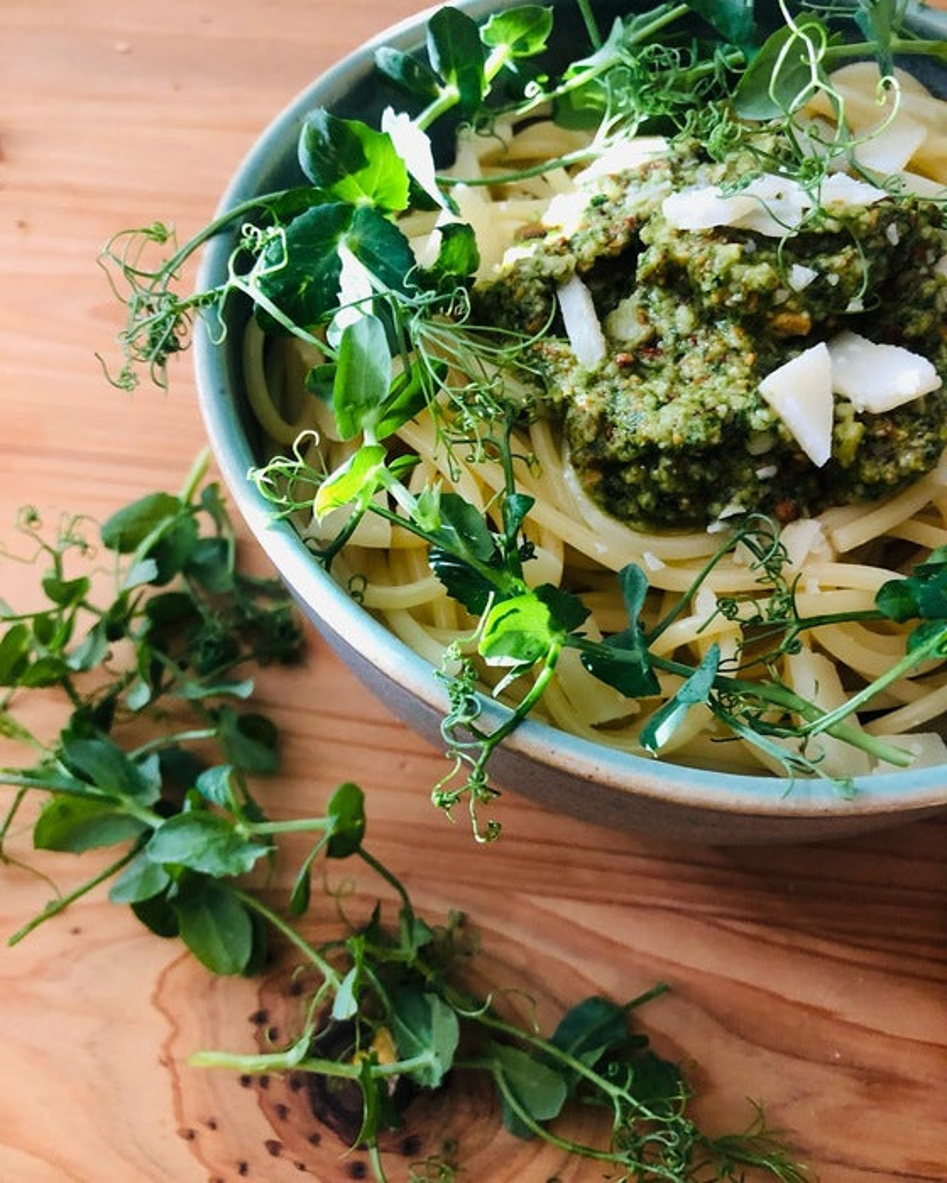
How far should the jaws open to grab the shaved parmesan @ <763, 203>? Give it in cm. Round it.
About 1 cm.
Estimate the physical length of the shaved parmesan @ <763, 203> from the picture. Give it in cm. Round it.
About 3 cm.
